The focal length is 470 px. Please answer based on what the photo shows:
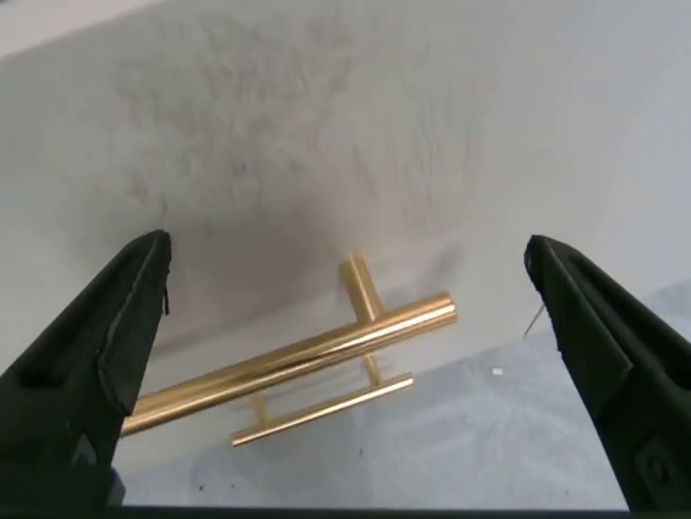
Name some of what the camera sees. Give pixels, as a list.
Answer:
- brass handle [291,366]

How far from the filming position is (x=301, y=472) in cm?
53.1

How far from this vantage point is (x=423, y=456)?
0.523 metres

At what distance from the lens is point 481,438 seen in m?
0.524

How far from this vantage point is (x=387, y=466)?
1.718 ft

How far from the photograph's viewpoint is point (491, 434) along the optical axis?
1.720 feet

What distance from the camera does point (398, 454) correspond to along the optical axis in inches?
20.76

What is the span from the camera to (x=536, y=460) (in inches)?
19.99

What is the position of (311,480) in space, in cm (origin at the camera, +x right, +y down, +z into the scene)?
(-3.9, 25.1, 52.7)

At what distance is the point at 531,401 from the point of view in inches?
21.03

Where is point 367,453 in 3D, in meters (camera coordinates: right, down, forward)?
(0.025, 0.220, 0.532)
